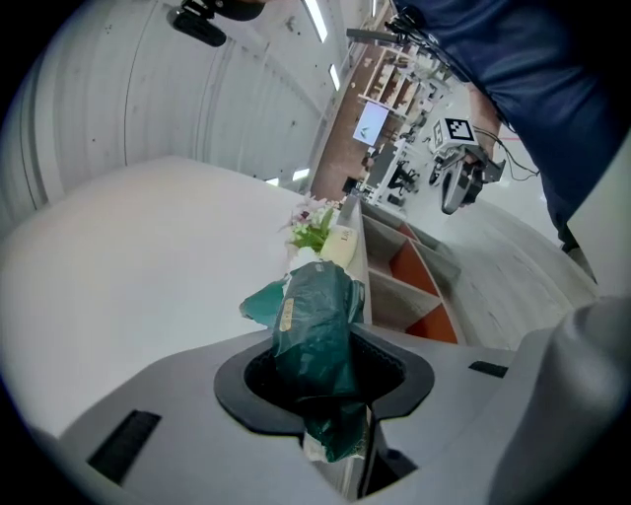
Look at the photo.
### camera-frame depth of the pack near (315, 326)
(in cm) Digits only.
8.9

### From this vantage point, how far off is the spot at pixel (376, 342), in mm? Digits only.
80

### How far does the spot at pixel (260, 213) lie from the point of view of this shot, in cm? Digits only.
54.1

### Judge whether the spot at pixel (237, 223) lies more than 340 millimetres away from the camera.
Yes.

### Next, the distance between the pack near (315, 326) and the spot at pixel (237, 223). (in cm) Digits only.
46.5

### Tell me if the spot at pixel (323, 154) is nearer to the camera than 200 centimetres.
No.

